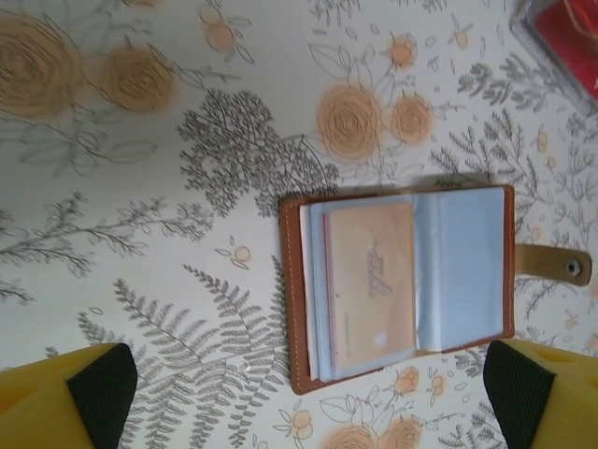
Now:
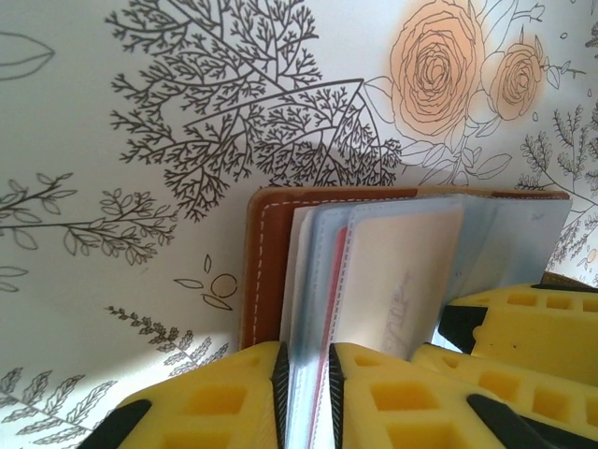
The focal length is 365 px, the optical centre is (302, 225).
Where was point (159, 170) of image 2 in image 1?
[202, 192]
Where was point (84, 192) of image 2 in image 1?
[170, 205]
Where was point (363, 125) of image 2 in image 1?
[309, 158]
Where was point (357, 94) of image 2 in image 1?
[301, 142]
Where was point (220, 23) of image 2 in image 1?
[224, 121]
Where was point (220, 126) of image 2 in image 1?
[229, 168]
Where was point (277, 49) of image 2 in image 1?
[253, 128]
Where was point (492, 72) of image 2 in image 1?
[389, 118]
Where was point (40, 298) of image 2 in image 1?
[152, 259]
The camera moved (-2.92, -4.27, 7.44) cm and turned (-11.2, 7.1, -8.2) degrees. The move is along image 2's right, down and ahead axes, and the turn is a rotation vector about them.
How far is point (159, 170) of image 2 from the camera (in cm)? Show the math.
Same point in image 1: (202, 192)
Lens distortion: small
Without the rotation = (202, 192) rotated by (11.2, -7.1, 8.2) degrees = (158, 96)
Shift in y = 96 − 170 = -74 px
Pixels from centre = 96 − 225 = -129 px
Depth = (focal length × move down − pixels from centre × move ahead) ÷ shift = (365 × (-4.27) − (-129) × 7.44) ÷ (-74) = (-1558.55 − (-959.76)) ÷ (-74) = -598.79 ÷ (-74) = 8.1 cm
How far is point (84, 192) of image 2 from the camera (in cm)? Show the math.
Same point in image 1: (170, 205)
Lens distortion: small
Without the rotation = (170, 205) rotated by (11.2, -7.1, 8.2) degrees = (120, 104)
Shift in y = 104 − 192 = -88 px
Pixels from centre = 104 − 225 = -121 px
Depth = (focal length × move down − pixels from centre × move ahead) ÷ shift = (365 × (-4.27) − (-121) × 7.44) ÷ (-88) = (-1558.55 − (-900.24)) ÷ (-88) = -658.31 ÷ (-88) = 7.5 cm
